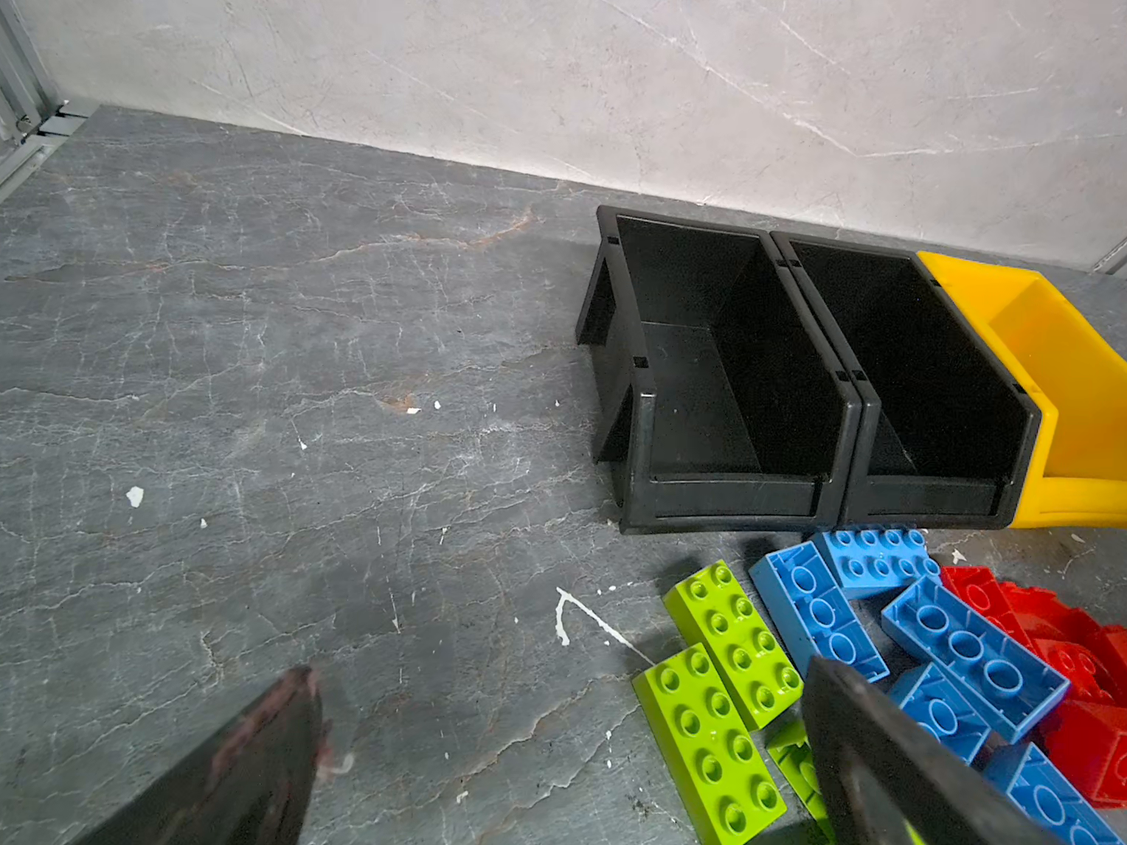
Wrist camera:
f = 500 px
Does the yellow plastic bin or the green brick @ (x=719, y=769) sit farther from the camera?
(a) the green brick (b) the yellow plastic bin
b
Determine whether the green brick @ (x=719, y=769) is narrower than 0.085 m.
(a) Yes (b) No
a
